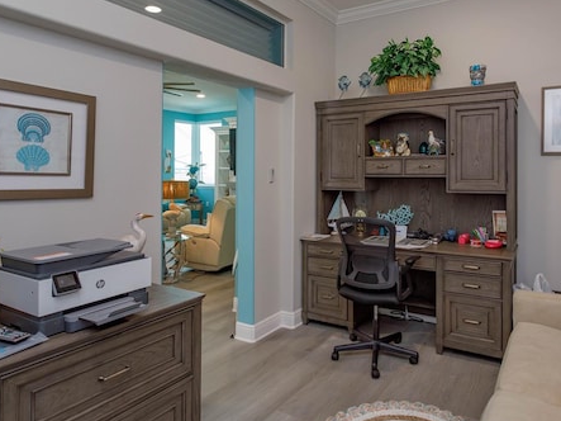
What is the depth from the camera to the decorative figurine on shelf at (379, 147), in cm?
363.1
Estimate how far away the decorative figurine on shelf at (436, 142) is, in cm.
344.5
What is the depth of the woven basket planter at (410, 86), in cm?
351.0
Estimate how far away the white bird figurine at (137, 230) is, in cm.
201.8
